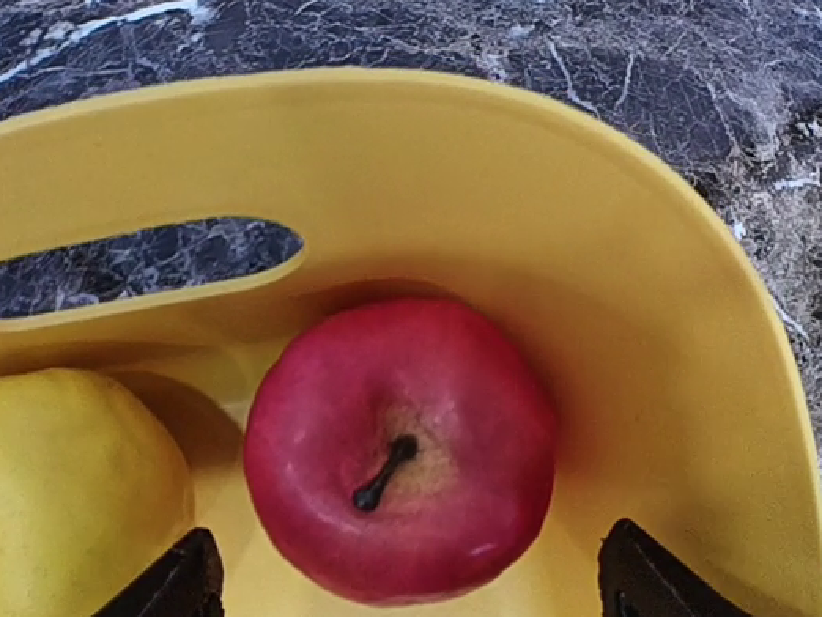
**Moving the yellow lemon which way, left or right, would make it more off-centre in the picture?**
left

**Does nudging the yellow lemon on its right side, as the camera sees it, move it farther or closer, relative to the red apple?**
farther

